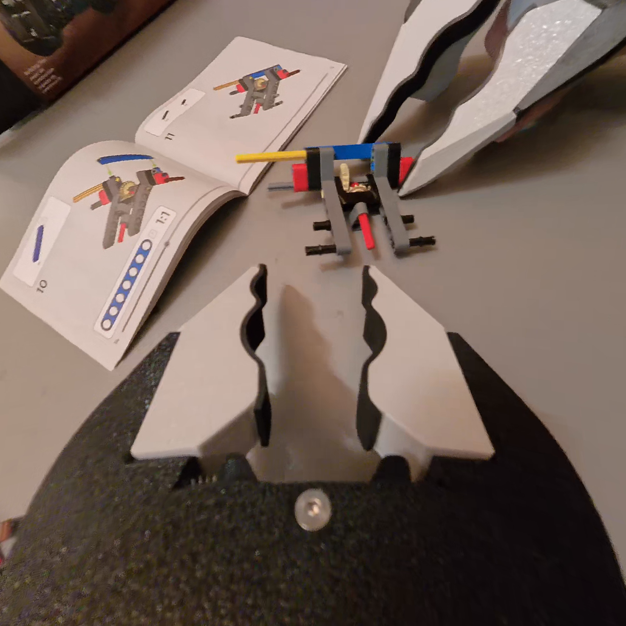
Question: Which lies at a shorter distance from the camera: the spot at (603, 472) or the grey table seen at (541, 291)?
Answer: the spot at (603, 472)

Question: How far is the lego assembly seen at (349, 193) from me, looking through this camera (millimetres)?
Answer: 174 mm

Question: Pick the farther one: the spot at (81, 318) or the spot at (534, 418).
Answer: the spot at (81, 318)

